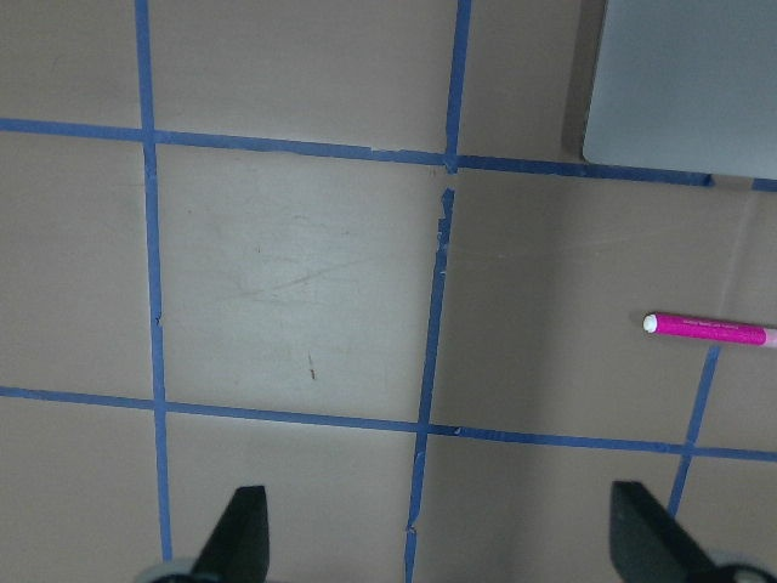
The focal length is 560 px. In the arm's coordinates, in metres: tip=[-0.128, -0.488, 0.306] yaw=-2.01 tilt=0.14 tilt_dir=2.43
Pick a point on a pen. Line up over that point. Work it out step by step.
Pen: pixel (710, 329)
Where the gripper would land: (423, 268)
Gap right in the picture ~ 0.236 m
Gap up in the picture ~ -0.054 m
Picture right, in the arm's axes = (cos(yaw), sin(yaw)) = (cos(-2.01), sin(-2.01)) = (-0.425, -0.905)
Picture up, in the arm's axes = (-sin(yaw), cos(yaw)) = (0.905, -0.425)
Move = gap right * picture right + gap up * picture up = 0.236 * (-0.425, -0.905) + (-0.054) * (0.905, -0.425) = (-0.149, -0.191) m
New position = tip + move = (-0.128, -0.488) + (-0.149, -0.191) = (-0.277, -0.679) m
Length of the move = sqrt((-0.149)**2 + (-0.191)**2) = 0.242 m
Already lined up (within 0.02 m)? 0.242 >= 0.02, so no
